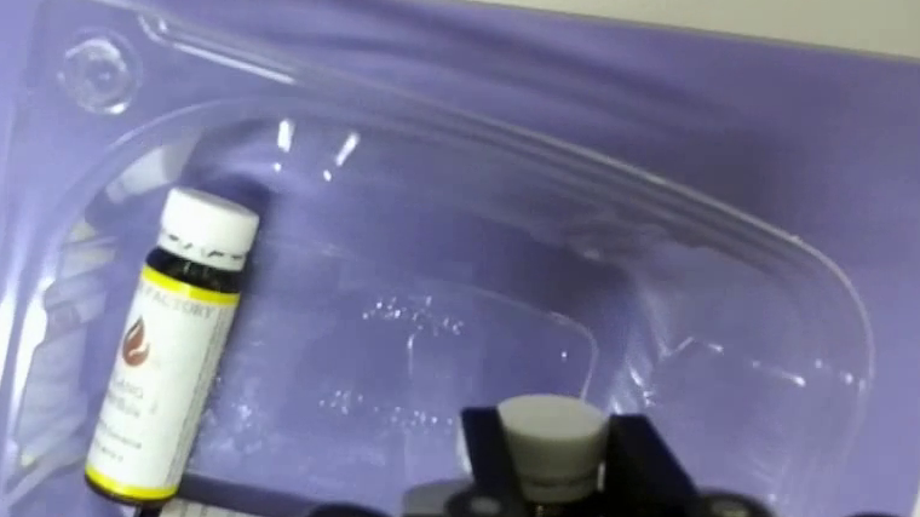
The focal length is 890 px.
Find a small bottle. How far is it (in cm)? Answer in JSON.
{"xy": [177, 327], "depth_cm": 21.0}
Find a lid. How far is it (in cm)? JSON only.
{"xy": [208, 224], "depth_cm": 20.6}
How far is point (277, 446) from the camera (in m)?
0.246
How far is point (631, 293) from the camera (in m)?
0.245
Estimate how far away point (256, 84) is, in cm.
21.8
